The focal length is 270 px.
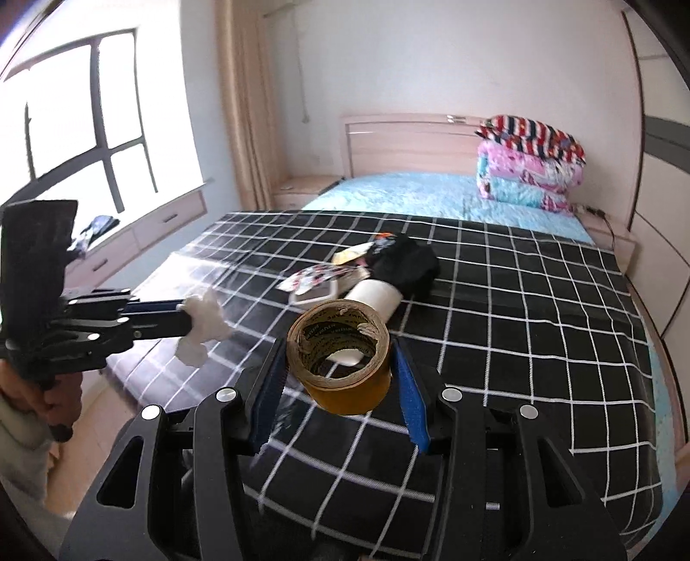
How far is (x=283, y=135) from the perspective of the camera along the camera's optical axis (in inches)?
81.46

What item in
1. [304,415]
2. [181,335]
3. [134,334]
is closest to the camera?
[134,334]

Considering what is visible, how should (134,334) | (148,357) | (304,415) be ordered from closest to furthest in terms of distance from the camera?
1. (134,334)
2. (304,415)
3. (148,357)

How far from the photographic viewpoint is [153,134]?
1.491 metres

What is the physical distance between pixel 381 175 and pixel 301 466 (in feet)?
6.482

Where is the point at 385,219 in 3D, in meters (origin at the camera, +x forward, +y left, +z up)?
(0.486, -0.076, 0.118)

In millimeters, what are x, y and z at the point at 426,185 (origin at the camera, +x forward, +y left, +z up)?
(1553, -519, 614)

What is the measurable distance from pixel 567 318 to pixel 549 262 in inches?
4.83

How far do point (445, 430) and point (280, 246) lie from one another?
43.1 cm

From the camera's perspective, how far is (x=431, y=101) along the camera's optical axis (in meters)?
1.462

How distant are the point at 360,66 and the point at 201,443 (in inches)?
86.17

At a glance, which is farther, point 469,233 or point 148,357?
point 469,233

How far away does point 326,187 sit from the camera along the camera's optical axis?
6.169 ft

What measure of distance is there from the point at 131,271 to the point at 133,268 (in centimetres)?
2.5

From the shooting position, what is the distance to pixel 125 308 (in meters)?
0.142

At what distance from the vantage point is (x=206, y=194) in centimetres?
158.0

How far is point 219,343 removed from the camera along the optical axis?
0.285 meters

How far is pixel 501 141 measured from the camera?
3.630 ft

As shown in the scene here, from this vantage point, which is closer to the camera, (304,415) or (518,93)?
(304,415)

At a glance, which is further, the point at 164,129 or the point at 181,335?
the point at 164,129

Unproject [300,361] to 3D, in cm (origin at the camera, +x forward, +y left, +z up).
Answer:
(11.1, 1.9, -3.4)

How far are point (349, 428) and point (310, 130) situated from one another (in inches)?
89.68

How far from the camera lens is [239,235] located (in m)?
0.524
